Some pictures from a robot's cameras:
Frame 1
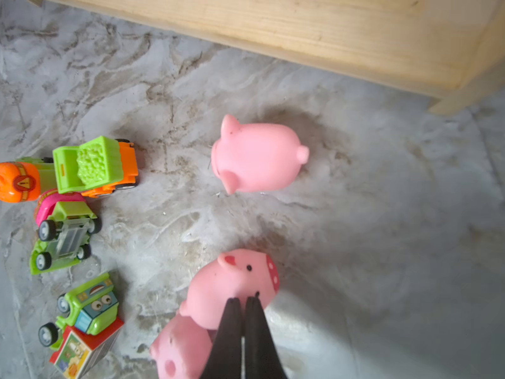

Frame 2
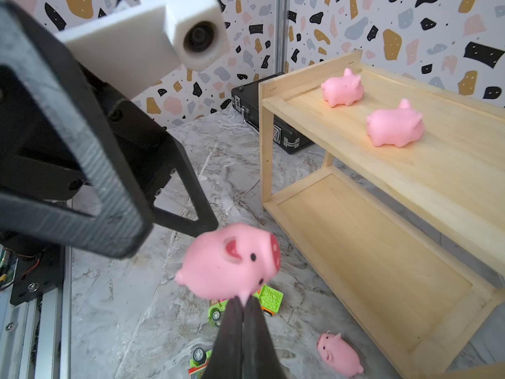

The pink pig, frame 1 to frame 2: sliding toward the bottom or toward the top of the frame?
Toward the bottom
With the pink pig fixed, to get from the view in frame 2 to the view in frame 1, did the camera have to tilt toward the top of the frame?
No
